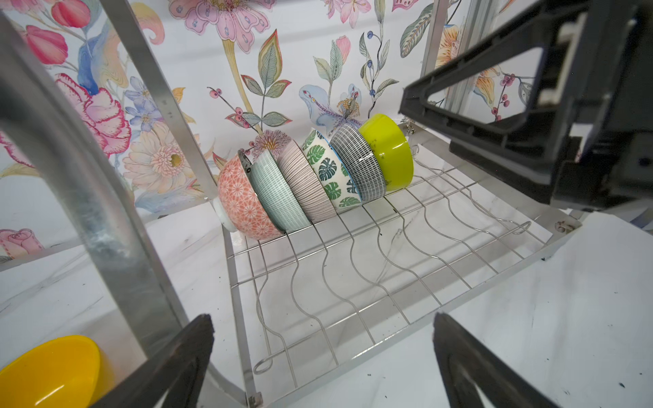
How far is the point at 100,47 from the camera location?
311 millimetres

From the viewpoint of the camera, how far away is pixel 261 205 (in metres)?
0.25

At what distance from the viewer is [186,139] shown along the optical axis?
0.29 meters

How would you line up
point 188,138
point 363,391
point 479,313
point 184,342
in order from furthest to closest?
1. point 188,138
2. point 479,313
3. point 363,391
4. point 184,342

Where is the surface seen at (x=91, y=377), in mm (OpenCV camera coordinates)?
(-231, 167, 229)

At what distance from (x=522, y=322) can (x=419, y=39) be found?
0.50 metres

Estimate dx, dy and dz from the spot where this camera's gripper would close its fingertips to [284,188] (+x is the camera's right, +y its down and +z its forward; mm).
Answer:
(-43, -61, 163)

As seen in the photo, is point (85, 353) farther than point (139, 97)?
No

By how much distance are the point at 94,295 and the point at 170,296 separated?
324 millimetres

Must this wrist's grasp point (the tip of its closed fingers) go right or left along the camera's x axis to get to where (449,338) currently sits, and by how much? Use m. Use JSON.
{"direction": "right", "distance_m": 0.047}

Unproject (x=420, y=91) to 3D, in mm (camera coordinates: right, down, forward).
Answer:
(54, -55, 127)

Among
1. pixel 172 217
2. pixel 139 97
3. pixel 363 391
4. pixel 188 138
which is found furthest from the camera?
pixel 172 217

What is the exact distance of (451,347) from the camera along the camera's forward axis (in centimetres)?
8.3

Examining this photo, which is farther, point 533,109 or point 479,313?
point 479,313

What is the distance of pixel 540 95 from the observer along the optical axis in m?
0.08

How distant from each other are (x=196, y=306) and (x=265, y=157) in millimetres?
198

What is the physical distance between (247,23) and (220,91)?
109 mm

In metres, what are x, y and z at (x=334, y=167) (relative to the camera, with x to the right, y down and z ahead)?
(0.014, -0.035, 0.272)

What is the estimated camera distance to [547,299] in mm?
263

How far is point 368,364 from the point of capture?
0.767 feet

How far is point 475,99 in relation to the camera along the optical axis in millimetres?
552

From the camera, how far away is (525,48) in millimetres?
94

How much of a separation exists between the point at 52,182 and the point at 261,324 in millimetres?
234

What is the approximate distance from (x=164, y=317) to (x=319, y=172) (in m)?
0.20

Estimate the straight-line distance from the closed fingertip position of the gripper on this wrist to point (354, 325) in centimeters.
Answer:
19.0

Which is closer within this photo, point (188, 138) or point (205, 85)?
point (188, 138)

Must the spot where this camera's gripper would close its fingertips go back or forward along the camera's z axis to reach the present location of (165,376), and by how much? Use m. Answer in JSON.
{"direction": "back", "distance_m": 0.026}
